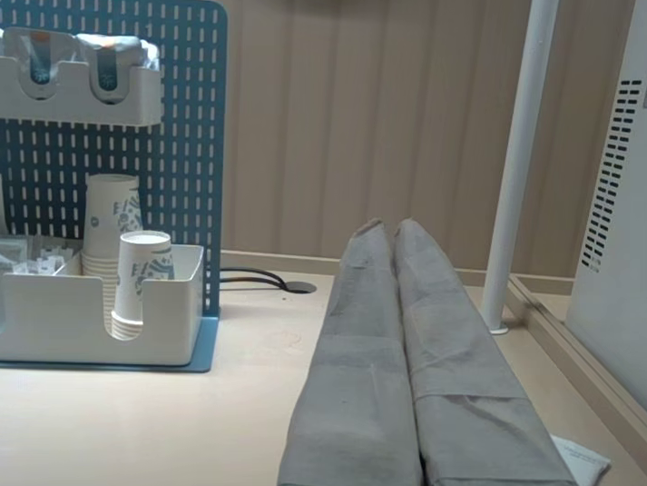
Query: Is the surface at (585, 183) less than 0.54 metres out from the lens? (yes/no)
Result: No
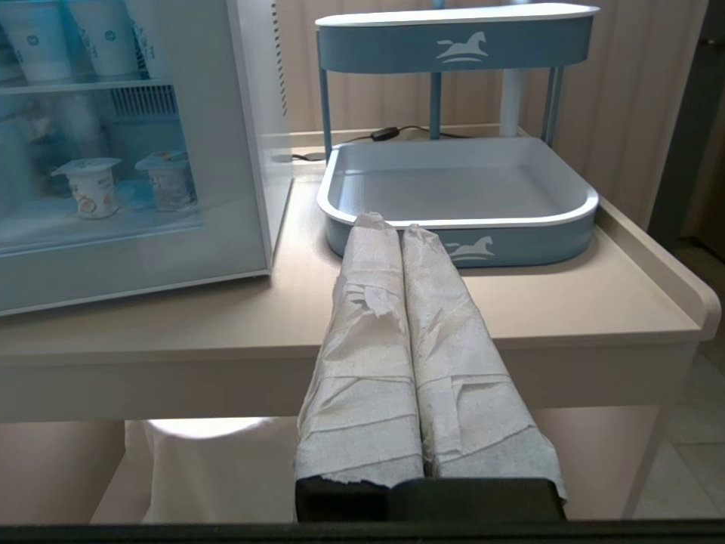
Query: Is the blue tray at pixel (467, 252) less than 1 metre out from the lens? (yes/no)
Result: Yes
